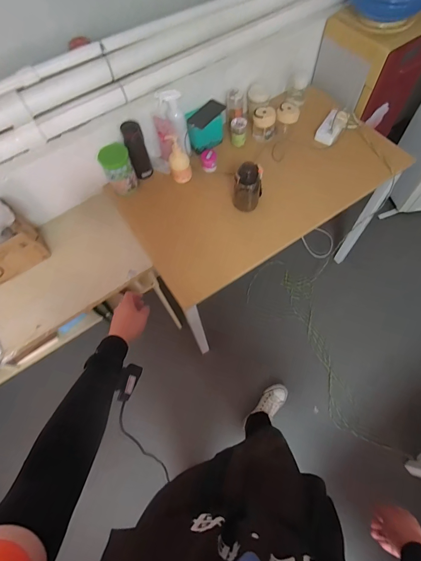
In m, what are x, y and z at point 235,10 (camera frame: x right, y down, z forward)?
(0.093, -0.992, 1.109)

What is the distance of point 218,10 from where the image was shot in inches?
42.99

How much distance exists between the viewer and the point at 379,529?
61.4 cm

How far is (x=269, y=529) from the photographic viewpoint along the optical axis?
369 millimetres

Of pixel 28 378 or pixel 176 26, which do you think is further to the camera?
pixel 28 378

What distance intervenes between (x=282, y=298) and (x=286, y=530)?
129.8 centimetres

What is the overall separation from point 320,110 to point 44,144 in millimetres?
1013

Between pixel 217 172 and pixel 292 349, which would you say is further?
pixel 292 349

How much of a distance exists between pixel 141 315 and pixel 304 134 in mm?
948

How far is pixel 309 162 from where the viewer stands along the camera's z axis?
3.704 ft

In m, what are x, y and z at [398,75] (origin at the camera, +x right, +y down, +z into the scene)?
(0.750, -0.820, 1.207)

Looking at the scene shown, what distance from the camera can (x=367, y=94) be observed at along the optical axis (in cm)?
116.8

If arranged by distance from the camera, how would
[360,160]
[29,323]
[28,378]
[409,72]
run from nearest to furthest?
[29,323] < [360,160] < [409,72] < [28,378]

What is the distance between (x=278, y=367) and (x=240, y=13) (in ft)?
4.945

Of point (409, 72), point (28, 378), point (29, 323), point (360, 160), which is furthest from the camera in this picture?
point (28, 378)

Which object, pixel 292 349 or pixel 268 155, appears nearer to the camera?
pixel 268 155

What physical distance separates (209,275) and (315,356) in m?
0.783

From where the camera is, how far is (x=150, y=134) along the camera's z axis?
110.7cm

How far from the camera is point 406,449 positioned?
4.813ft

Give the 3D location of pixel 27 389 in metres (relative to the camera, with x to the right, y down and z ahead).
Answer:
(-1.033, 0.614, 1.706)

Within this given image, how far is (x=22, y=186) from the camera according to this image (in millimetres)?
1018

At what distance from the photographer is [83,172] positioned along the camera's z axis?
107.7 cm

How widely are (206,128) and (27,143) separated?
0.598 meters
